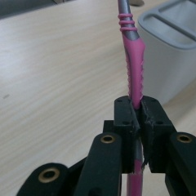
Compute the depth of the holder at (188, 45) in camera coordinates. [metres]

Its depth is about 0.167m.

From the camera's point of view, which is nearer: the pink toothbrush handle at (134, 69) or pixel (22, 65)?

The closer one is the pink toothbrush handle at (134, 69).

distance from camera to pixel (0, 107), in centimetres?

I'd say 26.3cm.

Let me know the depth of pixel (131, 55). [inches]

I'd estimate 3.5in.

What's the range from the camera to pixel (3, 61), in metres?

Close to 0.317m.

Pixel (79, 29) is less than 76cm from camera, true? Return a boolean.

True

